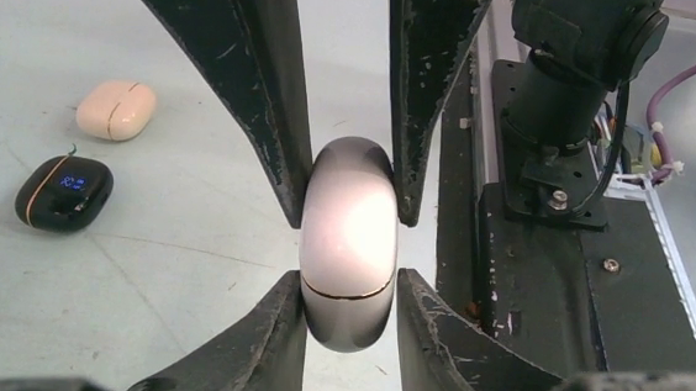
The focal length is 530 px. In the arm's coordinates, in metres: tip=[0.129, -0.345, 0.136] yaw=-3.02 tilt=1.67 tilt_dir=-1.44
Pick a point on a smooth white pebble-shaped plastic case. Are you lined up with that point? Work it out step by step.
Smooth white pebble-shaped plastic case: at (349, 220)
Where the gripper would land, going straight down: (350, 277)
Offset right in the picture ≈ -0.003 m
Offset up in the picture ≈ -0.007 m (measured parallel to the ground, though from here the point appears above the landing spot)
Picture right, in the arm's axes = (cos(yaw), sin(yaw)) = (cos(-3.02), sin(-3.02)) = (-0.993, -0.121)
Picture up, in the arm's axes = (-sin(yaw), cos(yaw)) = (0.121, -0.993)
Move = offset right × picture right + offset up × picture up = -0.003 × (-0.993, -0.121) + (-0.007) × (0.121, -0.993) = (0.002, 0.007) m
Goal = tip + move = (0.129, -0.345) + (0.002, 0.007) = (0.131, -0.338) m
Length of the move = √(0.002² + 0.007²) = 0.007 m
Lined up (within 0.02 m)? 0.007 < 0.02, so yes
